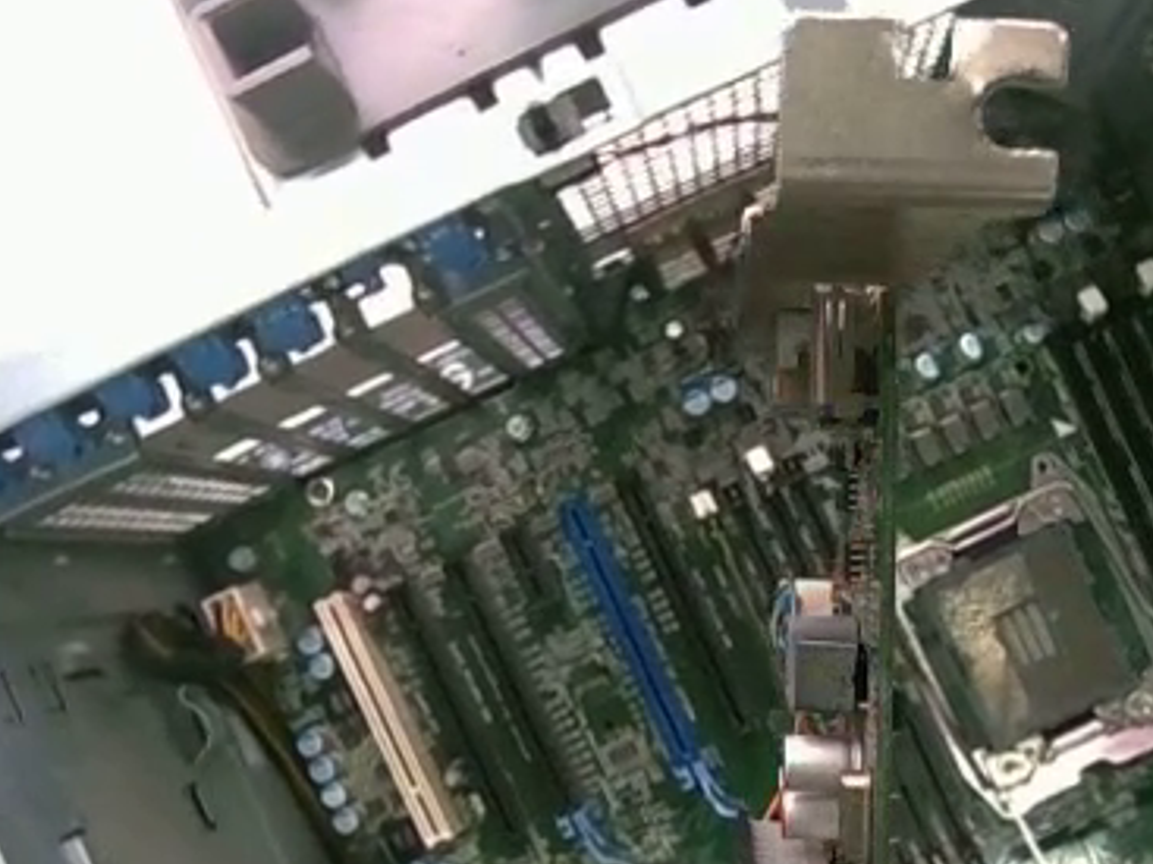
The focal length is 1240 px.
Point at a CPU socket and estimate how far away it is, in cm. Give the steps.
Position in the image: (1035, 639)
Edges: (975, 516), (1094, 765)
Size in the image = √((1094 − 975)² + (765 − 516)²) = 276 px
Real size ≈ 8.8 cm
Depth = focal length × real size / size in the image = 1240 × 8.8 / 276 = 39.5 cm
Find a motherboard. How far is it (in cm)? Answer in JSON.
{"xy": [516, 617], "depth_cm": 40.1}
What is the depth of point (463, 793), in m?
0.401
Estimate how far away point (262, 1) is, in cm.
37.6
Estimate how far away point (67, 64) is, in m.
0.417
